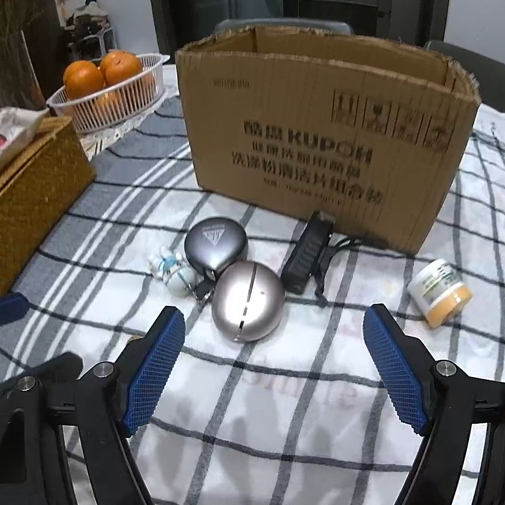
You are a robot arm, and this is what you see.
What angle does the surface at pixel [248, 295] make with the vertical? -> 85 deg.
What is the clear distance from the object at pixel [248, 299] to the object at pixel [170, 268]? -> 2.4 cm.
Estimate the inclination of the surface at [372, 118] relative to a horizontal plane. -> 89 deg.
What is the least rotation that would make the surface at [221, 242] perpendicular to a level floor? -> 80 deg.
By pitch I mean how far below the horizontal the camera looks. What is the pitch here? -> 53 deg.
